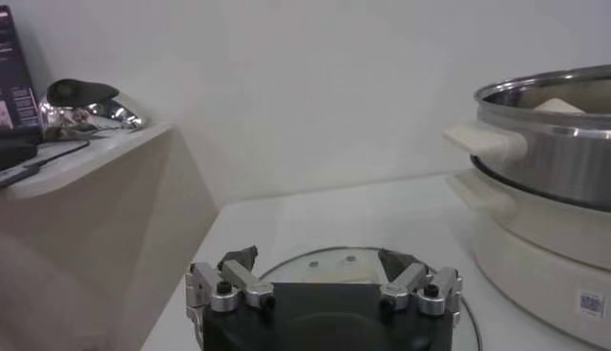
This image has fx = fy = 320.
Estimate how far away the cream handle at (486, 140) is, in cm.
30.8
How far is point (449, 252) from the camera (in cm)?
44.3
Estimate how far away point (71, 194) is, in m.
0.725
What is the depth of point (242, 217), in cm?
63.3
